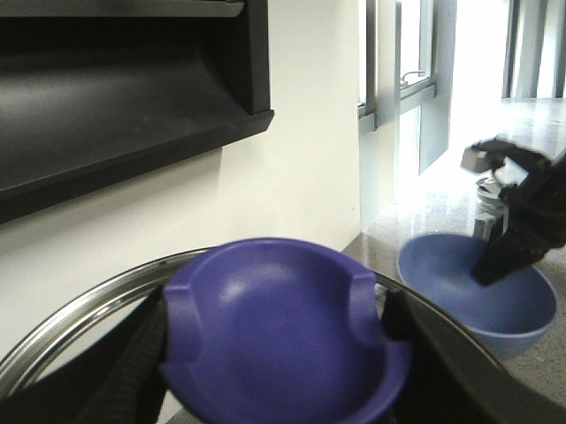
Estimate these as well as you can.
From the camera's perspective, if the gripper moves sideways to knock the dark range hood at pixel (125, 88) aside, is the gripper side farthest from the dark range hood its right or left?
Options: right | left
right
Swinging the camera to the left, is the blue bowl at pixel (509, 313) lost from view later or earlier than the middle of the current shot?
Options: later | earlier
earlier
